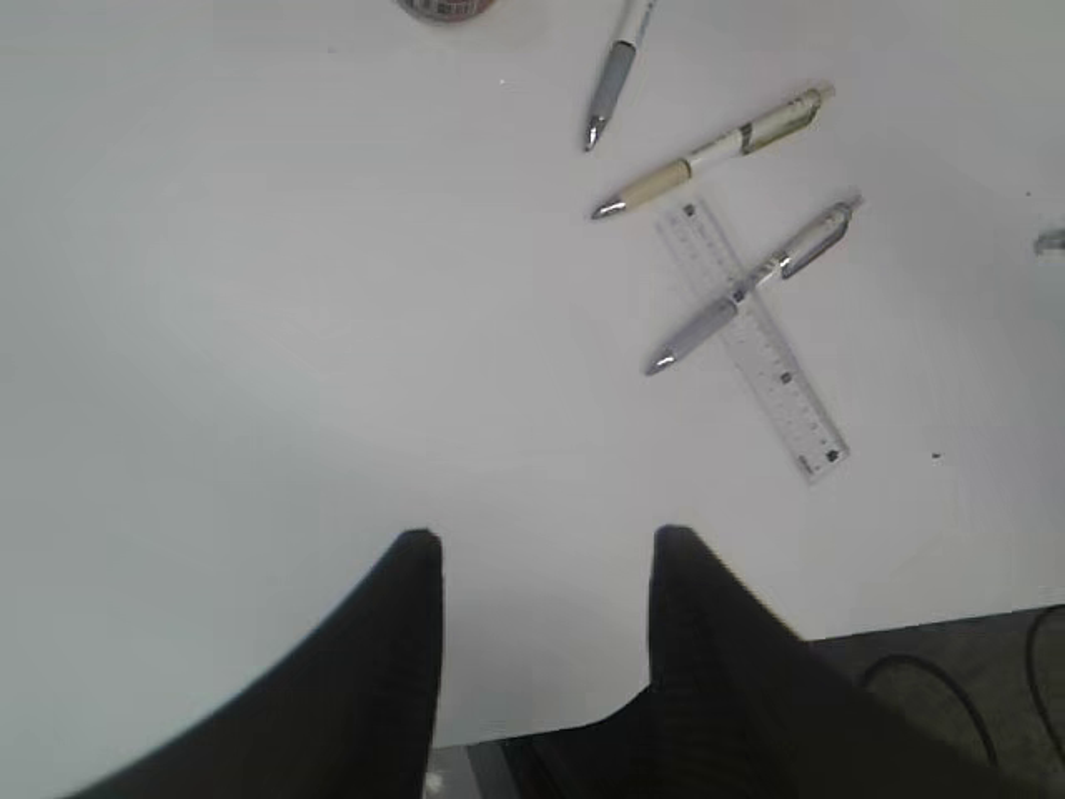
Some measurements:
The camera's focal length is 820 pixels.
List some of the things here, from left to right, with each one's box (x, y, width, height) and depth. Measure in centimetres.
- pen: [586, 0, 71, 151], 40.1 cm
- pen: [592, 83, 243, 137], 42.2 cm
- pen: [646, 195, 218, 181], 41.9 cm
- clear plastic ruler: [657, 198, 193, 286], 41.4 cm

